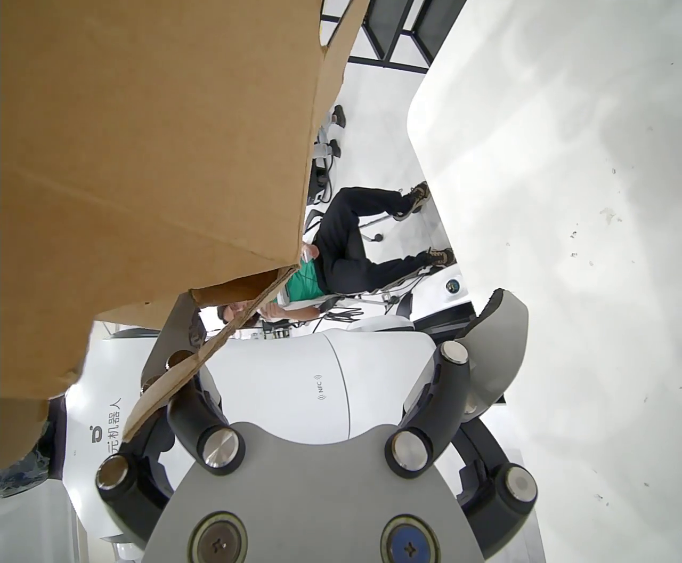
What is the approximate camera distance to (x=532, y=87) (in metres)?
0.260

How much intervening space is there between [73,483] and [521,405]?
1.946 ft

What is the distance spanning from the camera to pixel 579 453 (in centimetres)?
24.3

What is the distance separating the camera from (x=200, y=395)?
7.5cm

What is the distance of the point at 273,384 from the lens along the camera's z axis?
1.280 feet

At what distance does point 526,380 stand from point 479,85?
1.303ft

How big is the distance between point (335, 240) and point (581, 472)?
109.2 cm

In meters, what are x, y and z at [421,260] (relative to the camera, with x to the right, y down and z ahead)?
(0.450, -0.039, 1.212)

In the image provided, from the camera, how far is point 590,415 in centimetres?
23.4

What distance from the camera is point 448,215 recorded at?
41.7cm

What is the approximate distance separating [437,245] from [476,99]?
1.073 m

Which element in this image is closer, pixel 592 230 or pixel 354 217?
pixel 592 230

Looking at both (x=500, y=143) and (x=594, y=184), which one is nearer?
(x=594, y=184)

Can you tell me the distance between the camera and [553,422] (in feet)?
0.894

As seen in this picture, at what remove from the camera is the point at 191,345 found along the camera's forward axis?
95 millimetres

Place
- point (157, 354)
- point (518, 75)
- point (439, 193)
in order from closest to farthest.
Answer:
1. point (157, 354)
2. point (518, 75)
3. point (439, 193)

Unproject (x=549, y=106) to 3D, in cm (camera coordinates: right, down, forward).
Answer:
(23.8, -17.3, 24.7)
